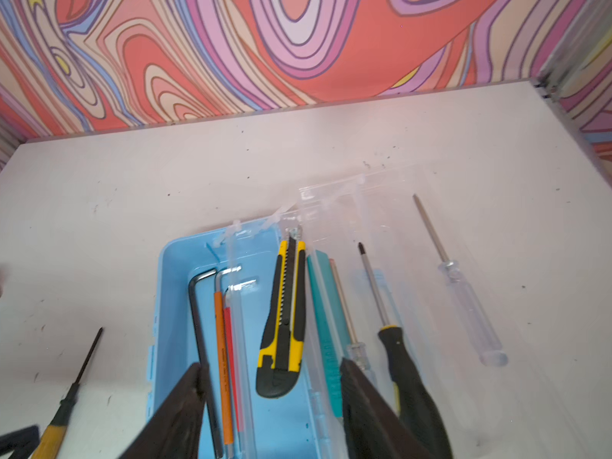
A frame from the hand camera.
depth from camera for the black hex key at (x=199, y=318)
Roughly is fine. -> 0.33 m
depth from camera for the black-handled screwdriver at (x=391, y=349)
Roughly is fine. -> 0.20 m
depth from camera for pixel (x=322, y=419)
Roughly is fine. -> 0.23 m
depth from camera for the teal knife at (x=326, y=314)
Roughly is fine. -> 0.24 m
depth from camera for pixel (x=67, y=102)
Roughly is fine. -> 0.51 m
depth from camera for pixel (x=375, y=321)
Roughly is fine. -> 0.22 m
